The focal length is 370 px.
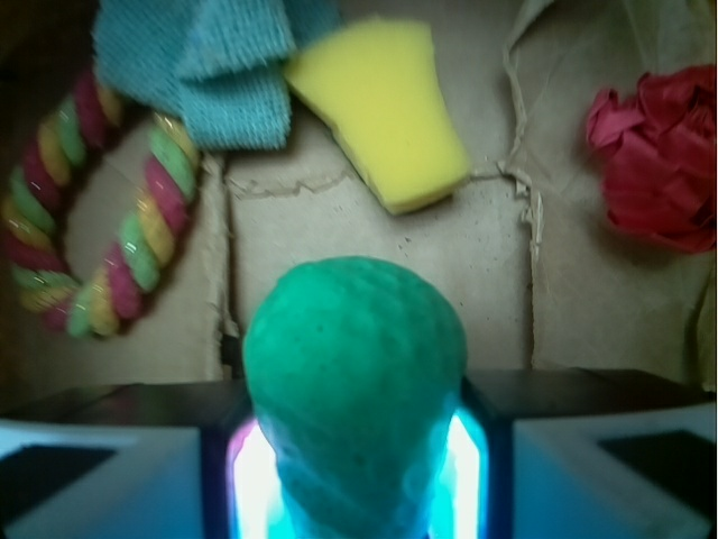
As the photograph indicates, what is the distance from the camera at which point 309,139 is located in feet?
0.440

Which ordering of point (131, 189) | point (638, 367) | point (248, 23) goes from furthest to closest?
point (131, 189)
point (638, 367)
point (248, 23)

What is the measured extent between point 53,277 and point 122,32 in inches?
3.52

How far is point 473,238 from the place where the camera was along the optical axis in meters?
0.131

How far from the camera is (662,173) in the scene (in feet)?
0.283

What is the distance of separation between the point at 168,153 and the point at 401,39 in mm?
81

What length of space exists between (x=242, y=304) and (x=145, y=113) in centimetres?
8.2

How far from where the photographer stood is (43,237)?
131 millimetres

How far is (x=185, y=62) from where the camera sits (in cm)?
10.1

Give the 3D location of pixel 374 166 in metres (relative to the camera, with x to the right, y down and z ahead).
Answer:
(0.009, -0.031, 0.106)

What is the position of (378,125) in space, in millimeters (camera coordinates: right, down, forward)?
(11, -42, 105)

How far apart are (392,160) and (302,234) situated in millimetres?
46

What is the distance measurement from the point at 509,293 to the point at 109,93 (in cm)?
15.5

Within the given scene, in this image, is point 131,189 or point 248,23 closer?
point 248,23

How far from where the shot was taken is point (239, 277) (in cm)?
13.6

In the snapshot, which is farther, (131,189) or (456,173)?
(131,189)

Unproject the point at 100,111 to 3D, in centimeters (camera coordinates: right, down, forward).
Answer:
(-8.4, -5.6, 12.2)

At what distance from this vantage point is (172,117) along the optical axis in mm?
118

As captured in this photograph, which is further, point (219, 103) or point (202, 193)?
point (202, 193)

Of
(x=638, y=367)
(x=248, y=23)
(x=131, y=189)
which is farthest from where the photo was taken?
(x=131, y=189)

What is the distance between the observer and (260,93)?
109 mm

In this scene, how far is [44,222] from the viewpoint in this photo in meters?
0.131

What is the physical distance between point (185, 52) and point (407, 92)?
64 mm
